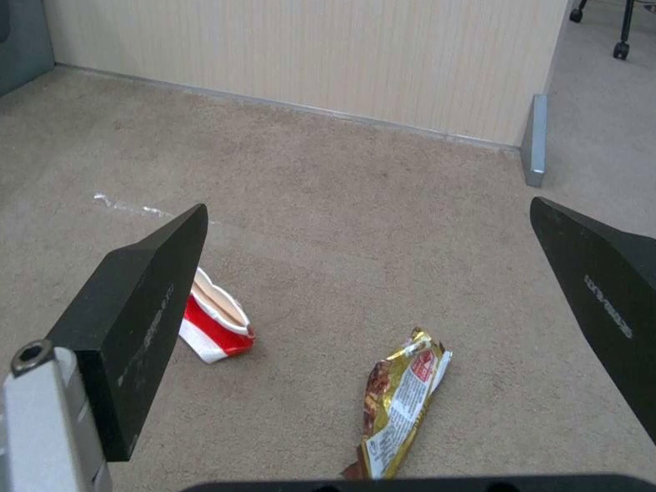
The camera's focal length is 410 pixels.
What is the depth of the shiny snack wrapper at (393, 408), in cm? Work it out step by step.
True span ≈ 7.3 cm
Edge pixels: (363, 394), (422, 421)
Span in the image = √((422 − 363)² + (421 − 394)²) = 65 px
Distance = focal length × true span ÷ span in the image = 410 × 7.3 ÷ 65 = 46.0 cm
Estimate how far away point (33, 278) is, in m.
0.59
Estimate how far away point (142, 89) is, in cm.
105.7
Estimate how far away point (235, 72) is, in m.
1.05
